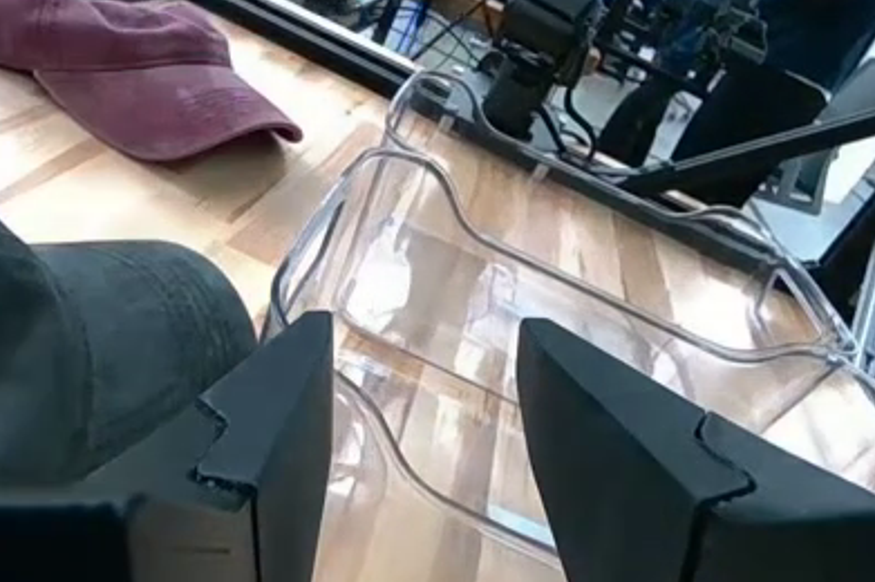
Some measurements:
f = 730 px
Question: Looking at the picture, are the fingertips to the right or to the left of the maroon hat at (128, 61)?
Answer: Right

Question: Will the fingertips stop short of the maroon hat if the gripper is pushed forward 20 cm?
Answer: Yep

